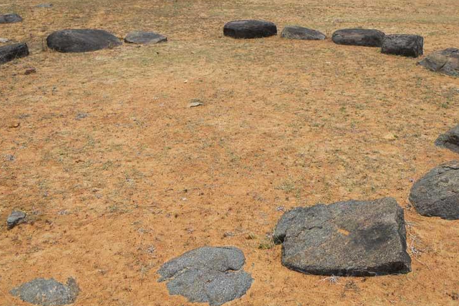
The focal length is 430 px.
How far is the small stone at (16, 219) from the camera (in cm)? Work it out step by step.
Opposite edges: (6, 225), (26, 213)
Actual span ≈ 28.4 cm
Span in pixels = √((26 − 6)² + (225 − 213)²) = 23 px
Distance from the camera = focal length × actual span ÷ span in pixels = 430 × 28.4 ÷ 23 = 531.0 cm
